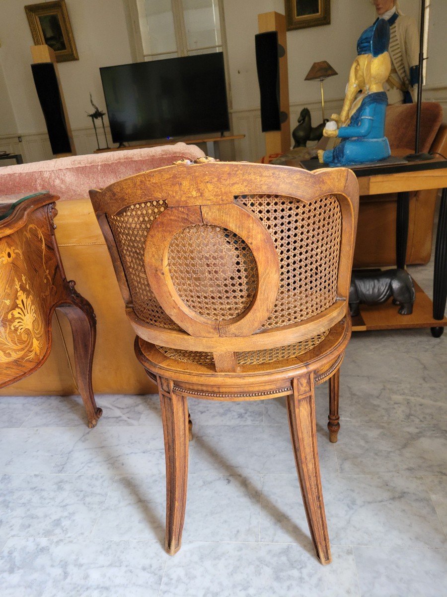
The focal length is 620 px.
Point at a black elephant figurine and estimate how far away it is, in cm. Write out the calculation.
Location: (382, 290)
Edges: (349, 290), (413, 289)
Size in the image = sqrt((413 - 349)^2 + (290 - 289)^2) = 64 px
Physical size ≈ 23.7 cm
Depth = focal length * physical size / size in the image = 620 * 23.7 / 64 = 229.6 cm
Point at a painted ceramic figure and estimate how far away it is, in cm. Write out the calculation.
Location: (363, 104)
Edges: (350, 164), (381, 18)
Size in the image = sqrt((381 - 350)^2 + (164 - 18)^2) = 149 px
Physical size ≈ 50.5 cm
Depth = focal length * physical size / size in the image = 620 * 50.5 / 149 = 210.1 cm
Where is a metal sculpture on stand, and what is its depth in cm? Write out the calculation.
Location: (95, 117)
Edges: (90, 93), (104, 148)
Size in the image = sqrt((104 - 90)^2 + (148 - 93)^2) = 57 px
Physical size ≈ 45.6 cm
Depth = focal length * physical size / size in the image = 620 * 45.6 / 57 = 496.0 cm
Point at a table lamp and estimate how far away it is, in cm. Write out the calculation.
Location: (321, 76)
Edges: (321, 60), (323, 121)
Size in the image = sqrt((323 - 321)^2 + (121 - 60)^2) = 61 px
Physical size ≈ 39.6 cm
Depth = focal length * physical size / size in the image = 620 * 39.6 / 61 = 402.5 cm
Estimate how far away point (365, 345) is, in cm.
230.4
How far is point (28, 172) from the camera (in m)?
1.95
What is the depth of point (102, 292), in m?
2.01
